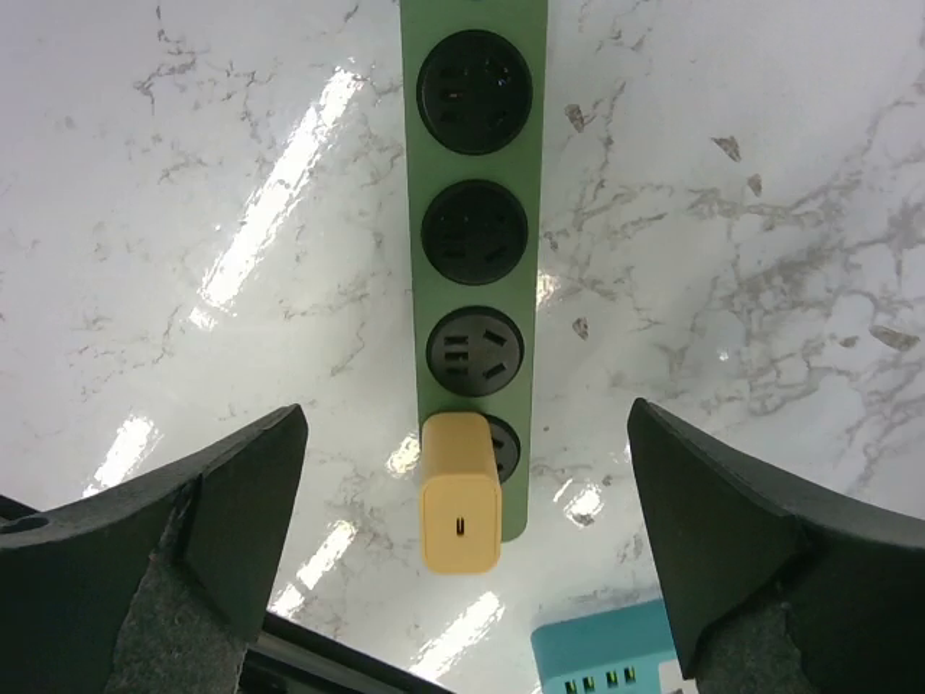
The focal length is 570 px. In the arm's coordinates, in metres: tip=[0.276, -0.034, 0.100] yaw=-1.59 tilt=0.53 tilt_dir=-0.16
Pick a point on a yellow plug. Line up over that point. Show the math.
Yellow plug: at (460, 490)
Going straight down, the gripper lands at: (452, 340)
Offset right in the image ~ 0.001 m
Offset up in the image ~ -0.038 m
Image right, in the arm's axes = (cos(yaw), sin(yaw)) = (cos(-1.59), sin(-1.59)) = (-0.019, -1.000)
Image up, in the arm's axes = (-sin(yaw), cos(yaw)) = (1.000, -0.019)
Move = offset right * image right + offset up * image up = 0.001 * (-0.019, -1.000) + (-0.038) * (1.000, -0.019) = (-0.038, 0.000) m
New position = tip + move = (0.276, -0.034) + (-0.038, 0.000) = (0.238, -0.034) m
Distance to move = sqrt((-0.038)**2 + 0.000**2) = 0.038 m
Lined up already (within 0.02 m)? 0.038 >= 0.02, so no
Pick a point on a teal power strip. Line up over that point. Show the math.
Teal power strip: at (609, 651)
Going straight down, the gripper lands at: (452, 340)
Offset right in the image ~ 0.079 m
Offset up in the image ~ -0.180 m
Image right, in the arm's axes = (cos(yaw), sin(yaw)) = (cos(-1.59), sin(-1.59)) = (-0.019, -1.000)
Image up, in the arm's axes = (-sin(yaw), cos(yaw)) = (1.000, -0.019)
Move = offset right * image right + offset up * image up = 0.079 * (-0.019, -1.000) + (-0.180) * (1.000, -0.019) = (-0.182, -0.076) m
New position = tip + move = (0.276, -0.034) + (-0.182, -0.076) = (0.094, -0.110) m
Distance to move = sqrt((-0.182)**2 + (-0.076)**2) = 0.197 m
Lined up already (within 0.02 m)? 0.197 >= 0.02, so no
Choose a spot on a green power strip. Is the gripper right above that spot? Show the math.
Green power strip: at (512, 166)
Going straight down, the gripper lands at: (452, 340)
Offset right in the image ~ 0.022 m
Offset up in the image ~ 0.061 m
Image right, in the arm's axes = (cos(yaw), sin(yaw)) = (cos(-1.59), sin(-1.59)) = (-0.019, -1.000)
Image up, in the arm's axes = (-sin(yaw), cos(yaw)) = (1.000, -0.019)
Move = offset right * image right + offset up * image up = 0.022 * (-0.019, -1.000) + 0.061 * (1.000, -0.019) = (0.061, -0.023) m
New position = tip + move = (0.276, -0.034) + (0.061, -0.023) = (0.337, -0.057) m
Distance to move = sqrt(0.061**2 + (-0.023)**2) = 0.065 m
Lined up (within 0.02 m)? 0.065 >= 0.02, so no
